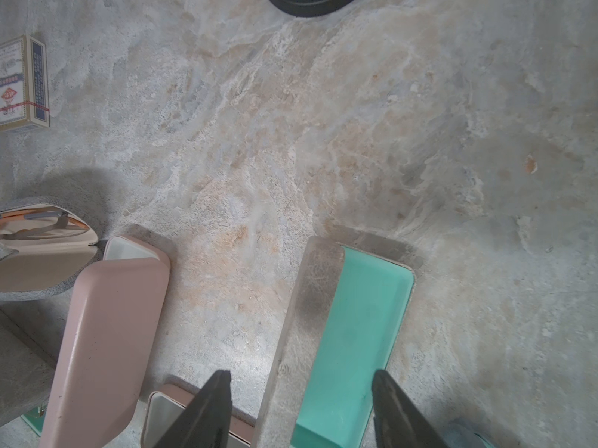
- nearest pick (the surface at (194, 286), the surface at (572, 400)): surface at (572, 400)
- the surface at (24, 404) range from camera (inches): 9.2
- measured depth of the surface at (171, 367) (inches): 9.9
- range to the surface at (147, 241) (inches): 10.4
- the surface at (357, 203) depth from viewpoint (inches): 8.0
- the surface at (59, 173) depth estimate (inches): 12.0
